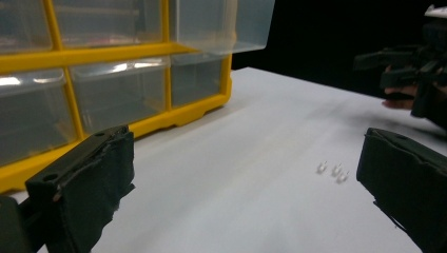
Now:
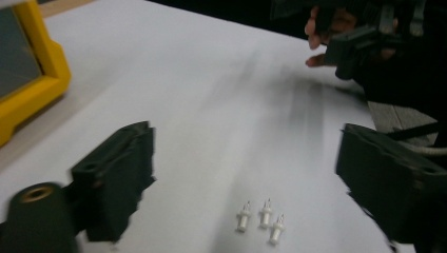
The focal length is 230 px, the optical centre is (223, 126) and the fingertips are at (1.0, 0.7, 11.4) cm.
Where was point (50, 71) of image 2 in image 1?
[223, 91]
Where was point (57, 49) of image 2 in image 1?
[230, 82]
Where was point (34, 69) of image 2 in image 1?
[217, 89]
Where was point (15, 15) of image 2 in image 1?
[220, 64]
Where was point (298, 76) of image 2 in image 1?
[378, 117]
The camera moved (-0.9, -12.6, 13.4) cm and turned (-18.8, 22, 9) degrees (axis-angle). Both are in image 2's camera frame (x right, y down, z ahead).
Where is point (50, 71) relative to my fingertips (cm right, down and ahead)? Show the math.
Match in image 1: (223, 91)
Lens distortion: small
Corrected for the turn = (223, 91) rotated by (18.8, -22, -9) degrees = (110, 7)
Disparity in y = 7 - 71 = -64 px
Pixels from centre = 7 - 126 = -119 px
Depth = (focal length · move down - pixels from centre · move ahead) / disparity = (230 · (-12.6) - (-119) · 13.4) / (-64) = (-2898 - (-1594.6)) / (-64) = -1303.4 / (-64) = 20.4 cm
Right of the camera ≈ -15.6 cm
Down from the camera ≈ -5.0 cm
Offset = (right, down, depth) - fingertips = (-15.6, -5.0, 20.4) - (1.0, 0.7, 11.4) = (-16.6, -5.7, 9.0) cm
Between the fingers? no
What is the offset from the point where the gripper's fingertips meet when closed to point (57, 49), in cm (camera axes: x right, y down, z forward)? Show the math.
Match in image 1: (230, 82)
Lens distortion: small
Corrected for the turn = (230, 82) rotated by (18.8, -22, -9) degrees = (116, -5)
Disparity in x = 116 - 57 = 59 px
Pixels from centre = 116 - 223 = -107 px
Depth = (focal length · move right - pixels from centre · move ahead) / disparity = (230 · (-0.9) - (-107) · 13.4) / 59 = (-207 - (-1433.8)) / 59 = 1226.8 / 59 = 20.8 cm
Right of the camera ≈ -15.3 cm
Down from the camera ≈ -7.1 cm
Offset = (right, down, depth) - fingertips = (-15.3, -7.1, 20.8) - (1.0, 0.7, 11.4) = (-16.3, -7.8, 9.4) cm
Between the fingers? no
